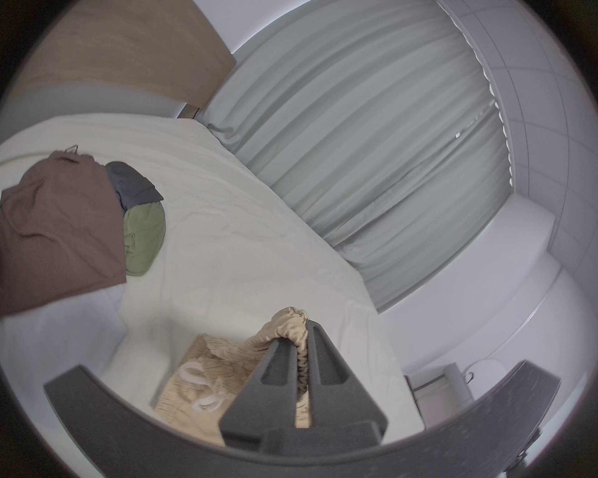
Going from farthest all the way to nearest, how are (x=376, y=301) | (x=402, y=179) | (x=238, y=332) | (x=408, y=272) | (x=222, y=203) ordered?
(x=376, y=301)
(x=408, y=272)
(x=402, y=179)
(x=222, y=203)
(x=238, y=332)

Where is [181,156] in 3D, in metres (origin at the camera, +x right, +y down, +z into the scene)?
(-0.432, -0.306, 0.474)

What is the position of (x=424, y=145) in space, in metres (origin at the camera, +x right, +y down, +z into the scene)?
(1.018, -0.766, 0.982)

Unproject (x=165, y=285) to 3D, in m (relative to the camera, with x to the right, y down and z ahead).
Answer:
(-0.233, 0.080, 0.227)

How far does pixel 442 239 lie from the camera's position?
4.555ft

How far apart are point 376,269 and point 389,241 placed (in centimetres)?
34.9

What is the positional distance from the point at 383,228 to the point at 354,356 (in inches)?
44.00

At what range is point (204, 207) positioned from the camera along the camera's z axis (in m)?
0.434

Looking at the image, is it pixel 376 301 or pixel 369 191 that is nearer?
pixel 369 191

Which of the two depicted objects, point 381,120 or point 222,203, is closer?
point 222,203

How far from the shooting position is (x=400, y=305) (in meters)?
1.767

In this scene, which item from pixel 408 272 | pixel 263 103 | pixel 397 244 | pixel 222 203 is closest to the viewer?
pixel 222 203

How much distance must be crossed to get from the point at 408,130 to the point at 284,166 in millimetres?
981

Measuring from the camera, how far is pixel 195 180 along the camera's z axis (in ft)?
1.550

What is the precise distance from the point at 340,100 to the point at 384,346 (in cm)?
156.4

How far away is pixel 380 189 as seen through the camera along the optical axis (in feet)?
3.877

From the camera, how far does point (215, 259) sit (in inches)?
14.05

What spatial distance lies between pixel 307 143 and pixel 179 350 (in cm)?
118.0

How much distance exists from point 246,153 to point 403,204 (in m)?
1.324

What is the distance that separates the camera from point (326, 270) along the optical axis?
0.903 m

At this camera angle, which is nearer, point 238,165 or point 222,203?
point 222,203

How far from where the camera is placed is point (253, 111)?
85.7 centimetres

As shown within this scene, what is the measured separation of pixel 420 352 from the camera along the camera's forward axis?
4.416 ft
